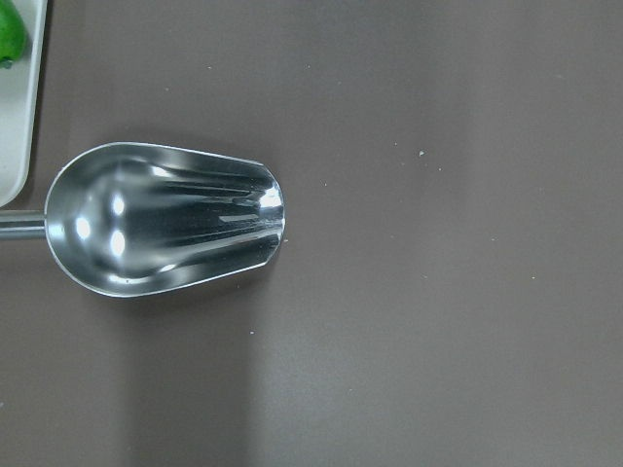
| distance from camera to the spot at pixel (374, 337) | 331 millimeters. |
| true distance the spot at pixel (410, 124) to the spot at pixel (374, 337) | 157 millimeters. |
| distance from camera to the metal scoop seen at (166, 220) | 307 millimeters. |
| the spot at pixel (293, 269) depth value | 328 millimeters. |
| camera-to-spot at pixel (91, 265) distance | 295 millimeters. |
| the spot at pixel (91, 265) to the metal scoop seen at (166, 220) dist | 56 millimeters. |
